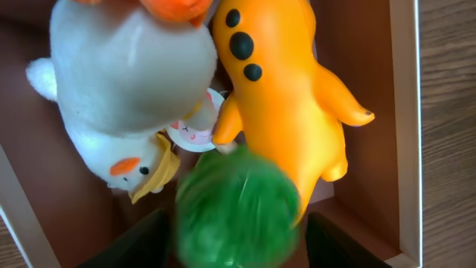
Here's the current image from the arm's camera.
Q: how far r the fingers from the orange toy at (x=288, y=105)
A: That's about 0.071 meters.
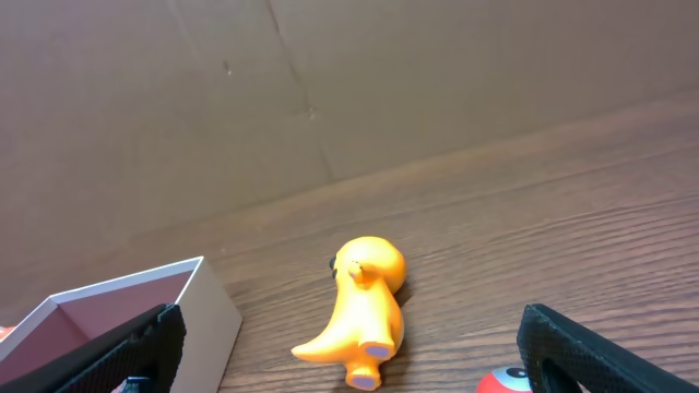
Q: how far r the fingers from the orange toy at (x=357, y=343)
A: That's about 0.177 meters.
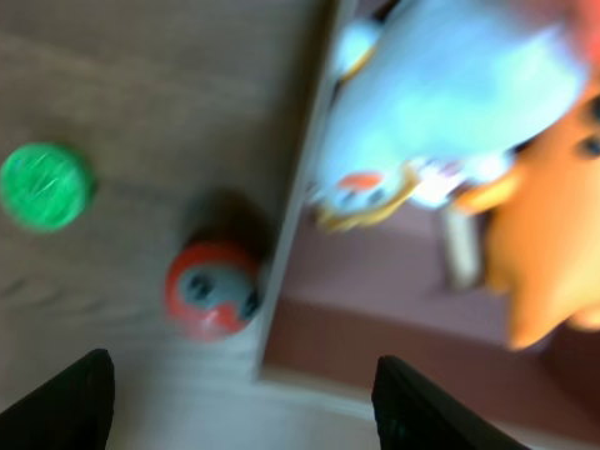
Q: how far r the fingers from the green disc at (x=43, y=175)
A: That's about 0.197 meters.
